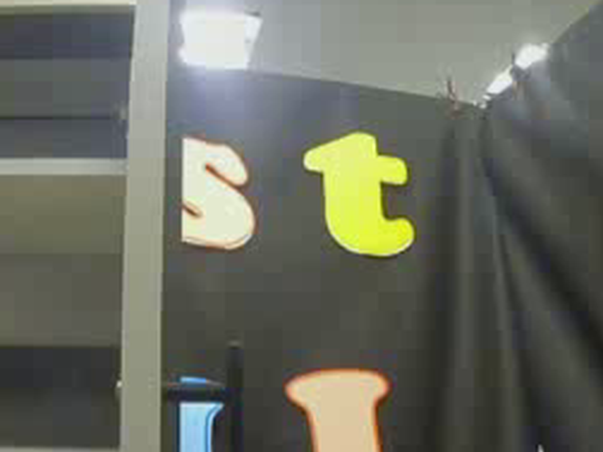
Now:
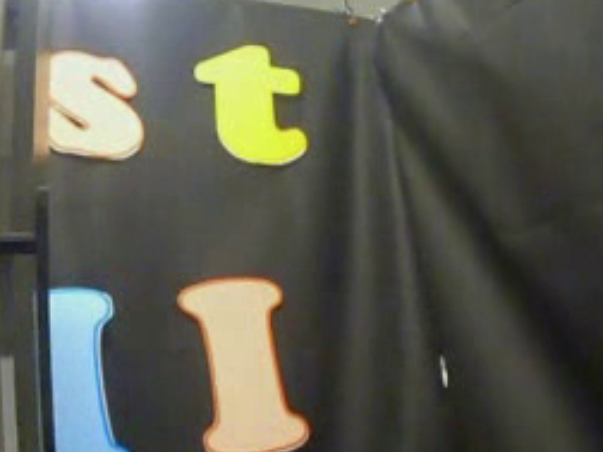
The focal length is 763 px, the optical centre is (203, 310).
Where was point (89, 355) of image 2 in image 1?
[202, 443]
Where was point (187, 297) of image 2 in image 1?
[296, 388]
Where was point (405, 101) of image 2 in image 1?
[511, 193]
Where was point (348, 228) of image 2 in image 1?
[452, 319]
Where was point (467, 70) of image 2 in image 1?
[573, 163]
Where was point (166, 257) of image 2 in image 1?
[275, 347]
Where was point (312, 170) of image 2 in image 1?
[418, 262]
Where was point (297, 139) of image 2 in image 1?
[404, 230]
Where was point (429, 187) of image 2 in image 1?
[533, 278]
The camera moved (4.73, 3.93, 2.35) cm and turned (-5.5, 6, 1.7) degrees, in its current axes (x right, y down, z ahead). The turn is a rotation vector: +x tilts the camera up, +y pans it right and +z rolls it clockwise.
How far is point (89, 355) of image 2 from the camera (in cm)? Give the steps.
Match in image 1: (202, 443)
Lens distortion: too large to triangulate
Depth ≈ 101.7 cm
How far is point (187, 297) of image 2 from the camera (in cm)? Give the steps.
Match in image 1: (296, 388)
Lens distortion: too large to triangulate
Depth ≈ 115.3 cm
